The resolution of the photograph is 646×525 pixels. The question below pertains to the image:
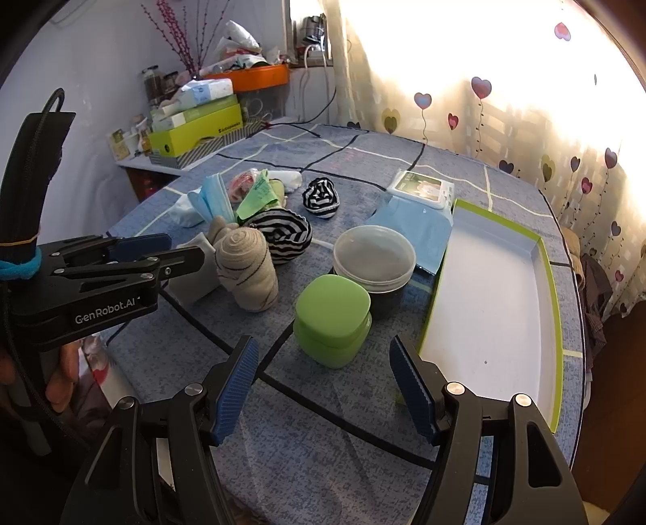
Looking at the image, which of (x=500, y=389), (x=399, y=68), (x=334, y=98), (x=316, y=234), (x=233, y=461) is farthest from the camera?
(x=334, y=98)

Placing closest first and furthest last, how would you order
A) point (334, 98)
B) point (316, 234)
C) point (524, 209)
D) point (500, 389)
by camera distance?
point (500, 389)
point (316, 234)
point (524, 209)
point (334, 98)

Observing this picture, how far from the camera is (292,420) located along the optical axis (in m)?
0.165

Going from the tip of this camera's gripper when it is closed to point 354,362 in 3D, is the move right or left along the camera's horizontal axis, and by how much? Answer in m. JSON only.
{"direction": "right", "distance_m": 0.026}

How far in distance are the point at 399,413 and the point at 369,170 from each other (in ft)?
1.296

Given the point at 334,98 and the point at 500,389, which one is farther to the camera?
the point at 334,98

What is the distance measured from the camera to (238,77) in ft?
1.802

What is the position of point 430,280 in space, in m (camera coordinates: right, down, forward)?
(0.115, 0.007, 0.248)

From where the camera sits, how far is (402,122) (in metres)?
0.546

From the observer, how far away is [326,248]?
28.5 cm

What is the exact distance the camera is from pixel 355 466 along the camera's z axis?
0.139m

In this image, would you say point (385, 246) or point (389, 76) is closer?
point (385, 246)

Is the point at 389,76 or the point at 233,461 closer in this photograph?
the point at 233,461

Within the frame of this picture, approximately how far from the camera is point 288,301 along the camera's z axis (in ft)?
0.790

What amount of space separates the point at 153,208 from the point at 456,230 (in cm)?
51.5

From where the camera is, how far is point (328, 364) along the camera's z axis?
0.185 metres

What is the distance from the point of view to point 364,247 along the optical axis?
20.8 centimetres

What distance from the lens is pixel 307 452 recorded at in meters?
0.148

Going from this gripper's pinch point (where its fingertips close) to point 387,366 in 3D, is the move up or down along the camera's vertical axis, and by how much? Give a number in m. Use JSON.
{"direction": "down", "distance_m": 0.040}

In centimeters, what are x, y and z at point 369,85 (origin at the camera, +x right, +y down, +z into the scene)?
(13.0, -52.4, 53.5)

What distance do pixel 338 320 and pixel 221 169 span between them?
45.1 centimetres

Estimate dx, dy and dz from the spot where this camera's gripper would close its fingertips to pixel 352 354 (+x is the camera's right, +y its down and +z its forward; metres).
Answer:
(0.022, 0.023, 0.049)

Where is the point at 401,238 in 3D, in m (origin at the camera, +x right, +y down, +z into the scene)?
(0.070, -0.032, 0.211)

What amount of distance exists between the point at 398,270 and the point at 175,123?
65.5 cm

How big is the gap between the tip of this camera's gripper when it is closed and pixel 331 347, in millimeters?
37

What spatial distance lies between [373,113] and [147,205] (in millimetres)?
618

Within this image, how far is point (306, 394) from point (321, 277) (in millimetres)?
93
